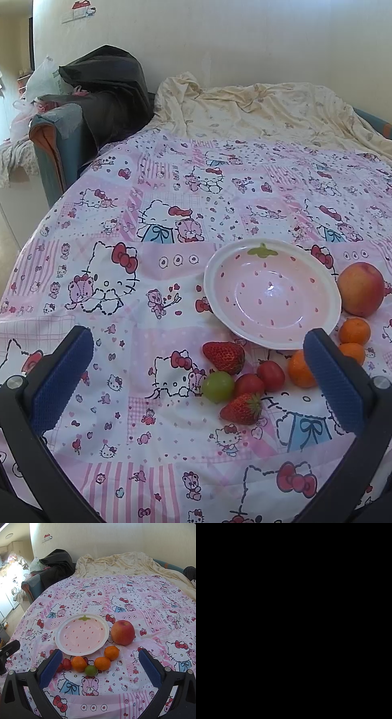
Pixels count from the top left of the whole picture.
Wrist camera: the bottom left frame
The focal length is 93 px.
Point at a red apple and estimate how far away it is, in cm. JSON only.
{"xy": [123, 632], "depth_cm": 27.0}
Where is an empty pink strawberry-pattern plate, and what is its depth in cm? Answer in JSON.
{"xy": [82, 635], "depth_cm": 34.5}
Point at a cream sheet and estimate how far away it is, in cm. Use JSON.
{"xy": [119, 563], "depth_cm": 115.0}
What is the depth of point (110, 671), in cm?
22.4
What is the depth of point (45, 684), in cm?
6.0
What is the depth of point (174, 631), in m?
0.276
